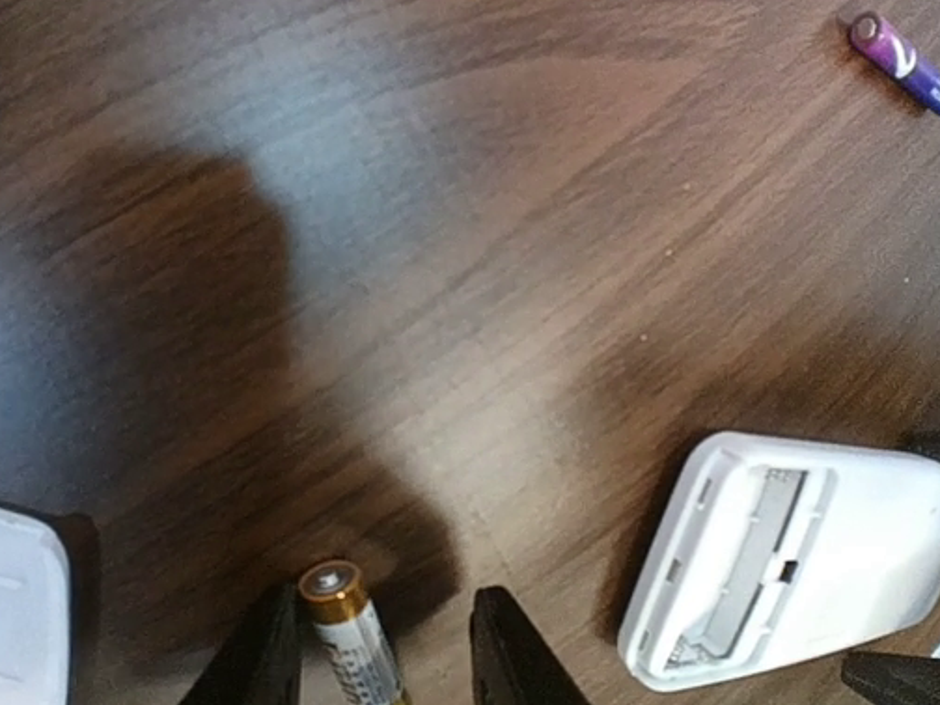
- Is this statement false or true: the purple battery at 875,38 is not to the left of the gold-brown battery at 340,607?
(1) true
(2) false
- 1
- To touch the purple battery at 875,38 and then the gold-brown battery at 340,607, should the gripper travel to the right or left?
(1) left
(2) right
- 1
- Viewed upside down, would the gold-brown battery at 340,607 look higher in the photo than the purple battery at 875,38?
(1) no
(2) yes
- 2
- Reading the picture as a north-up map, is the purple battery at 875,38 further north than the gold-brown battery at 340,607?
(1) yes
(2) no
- 1
